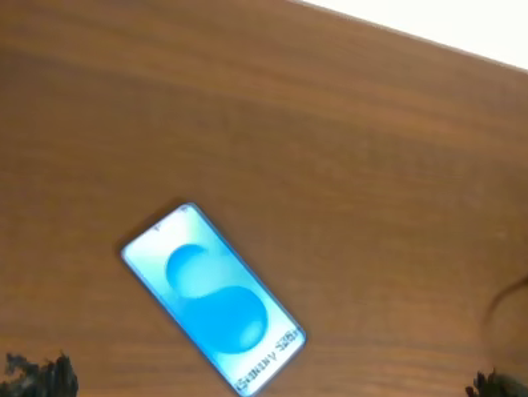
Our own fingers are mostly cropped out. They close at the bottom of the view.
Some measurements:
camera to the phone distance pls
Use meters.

0.357 m

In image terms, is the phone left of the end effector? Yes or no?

yes

